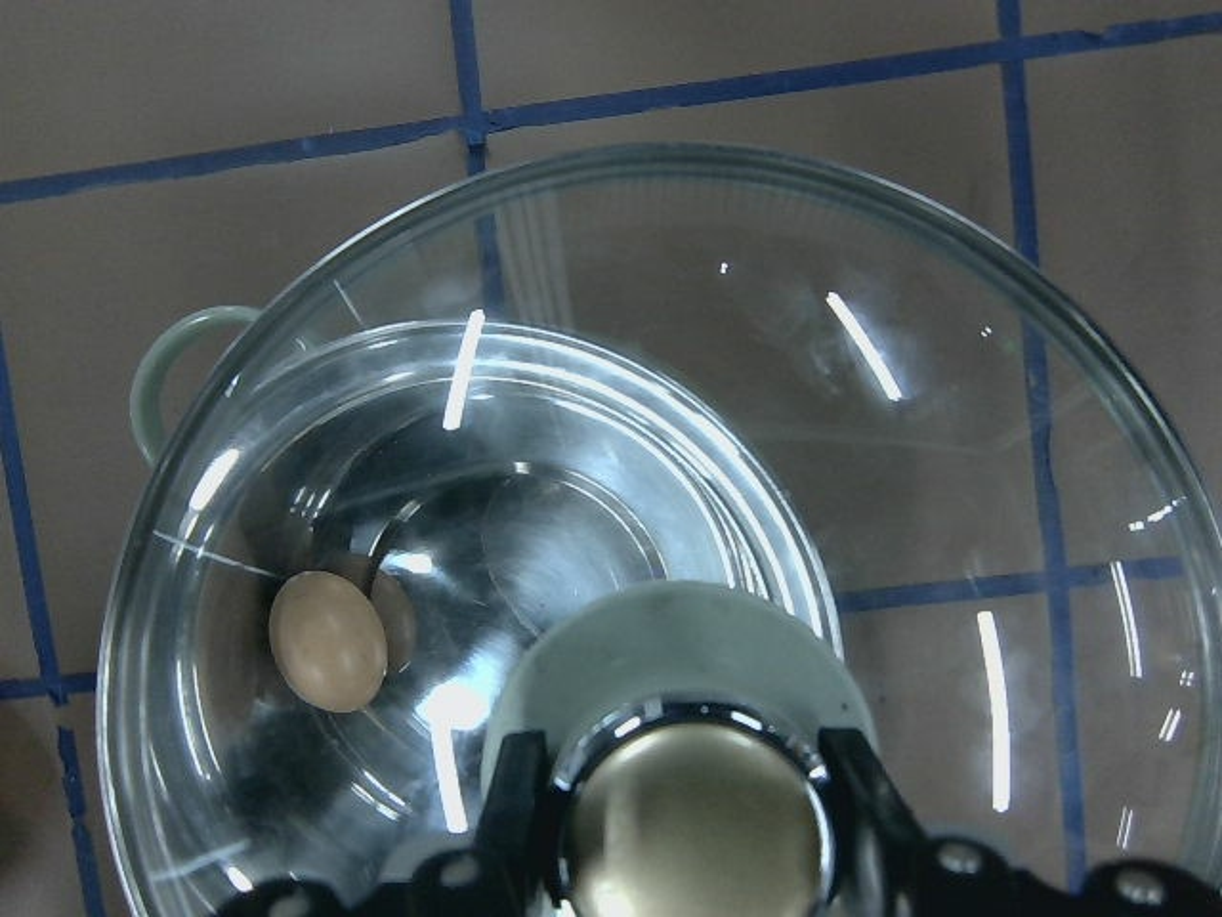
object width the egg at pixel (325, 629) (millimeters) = 39
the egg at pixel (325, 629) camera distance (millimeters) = 315
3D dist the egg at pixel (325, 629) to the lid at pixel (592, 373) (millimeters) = 140
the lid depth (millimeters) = 261
